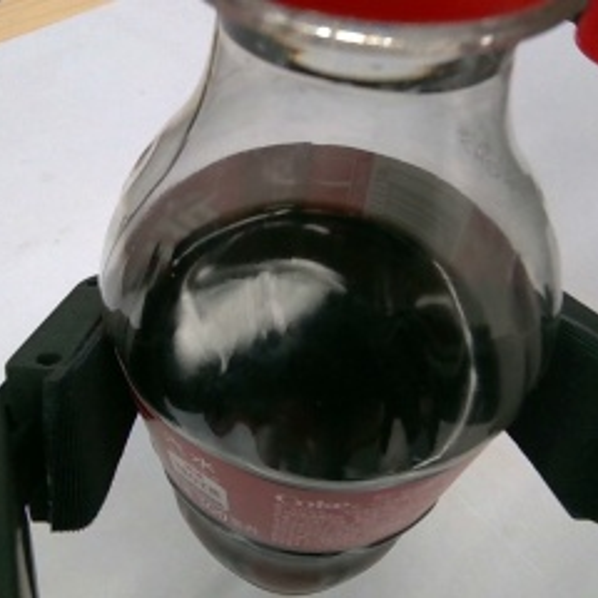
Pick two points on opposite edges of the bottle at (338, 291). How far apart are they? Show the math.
Actual span ≈ 6.7 cm
Endpoints: (102, 280), (558, 303)
Span in the image = √((558 - 102)² + (303 - 280)²) = 457 px
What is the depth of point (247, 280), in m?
0.067
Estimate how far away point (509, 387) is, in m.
0.073
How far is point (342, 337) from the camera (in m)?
0.066
